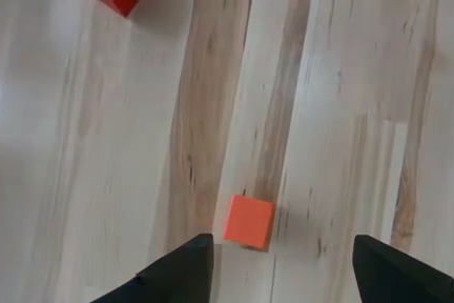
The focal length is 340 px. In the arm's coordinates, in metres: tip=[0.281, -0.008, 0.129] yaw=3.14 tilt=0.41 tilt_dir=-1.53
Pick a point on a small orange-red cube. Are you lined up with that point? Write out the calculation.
Small orange-red cube: at (248, 220)
Going straight down, the gripper lands at: (276, 230)
Offset right in the picture ≈ -0.019 m
Offset up in the picture ≈ 0.007 m
Picture right, in the arm's axes = (cos(yaw), sin(yaw)) = (cos(3.14), sin(3.14)) = (-1.000, 0.002)
Picture up, in the arm's axes = (-sin(yaw), cos(yaw)) = (-0.002, -1.000)
Move = offset right × picture right + offset up × picture up = -0.019 × (-1.000, 0.002) + 0.007 × (-0.002, -1.000) = (0.019, -0.007) m
Target = tip + move = (0.281, -0.008) + (0.019, -0.007) = (0.300, -0.015) m
Distance to move = √(0.019² + (-0.007)²) = 0.02025 m
Lined up (within 0.02 m)? 0.02025 ≥ 0.02, so no
